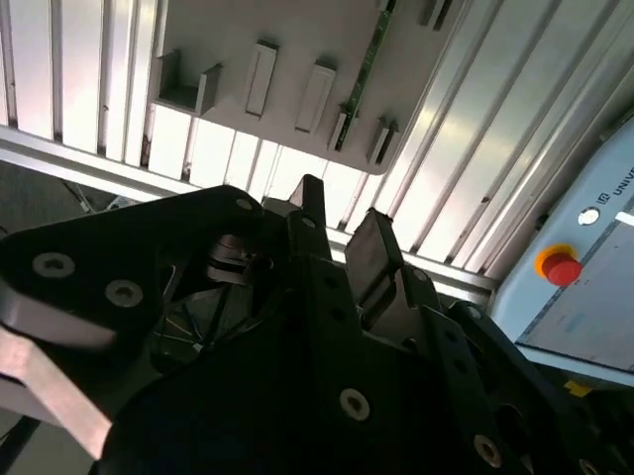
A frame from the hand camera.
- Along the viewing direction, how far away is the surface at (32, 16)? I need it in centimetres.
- Around 30.6 cm.
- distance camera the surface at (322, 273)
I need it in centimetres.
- It's 9.3 cm away.
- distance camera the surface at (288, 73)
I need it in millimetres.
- I'd say 313 mm.
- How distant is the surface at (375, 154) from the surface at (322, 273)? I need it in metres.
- Just about 0.247 m.
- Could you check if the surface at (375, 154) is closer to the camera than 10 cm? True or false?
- false
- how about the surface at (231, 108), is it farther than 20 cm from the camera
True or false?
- true
